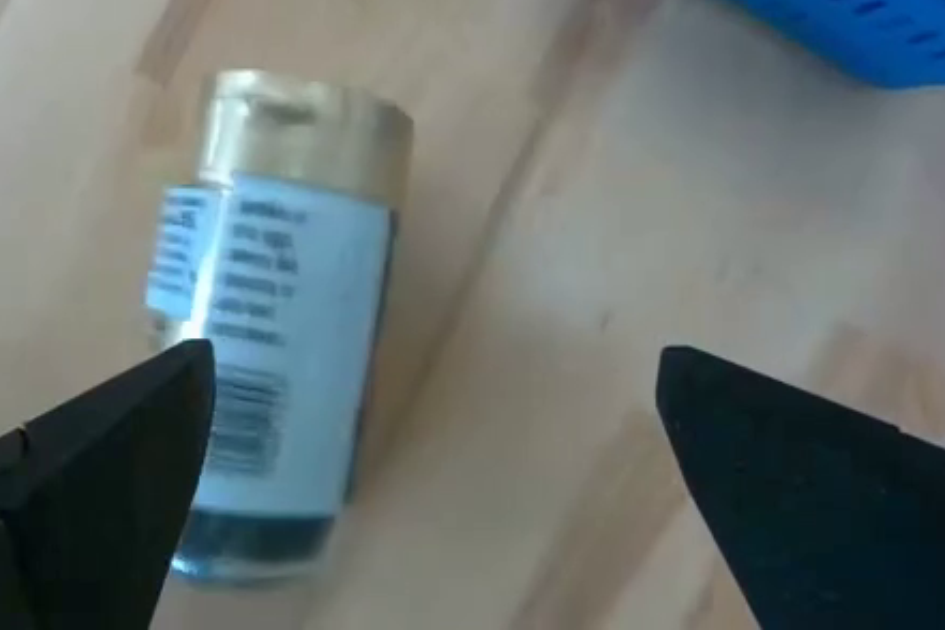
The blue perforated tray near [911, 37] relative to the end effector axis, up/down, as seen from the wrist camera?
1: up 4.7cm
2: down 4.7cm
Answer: 1
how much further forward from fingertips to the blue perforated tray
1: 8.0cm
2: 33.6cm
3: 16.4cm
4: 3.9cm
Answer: 1
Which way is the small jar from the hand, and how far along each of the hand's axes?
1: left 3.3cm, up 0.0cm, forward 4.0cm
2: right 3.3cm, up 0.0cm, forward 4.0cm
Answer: 1
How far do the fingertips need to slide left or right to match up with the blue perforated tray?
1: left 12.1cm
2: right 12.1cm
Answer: 2
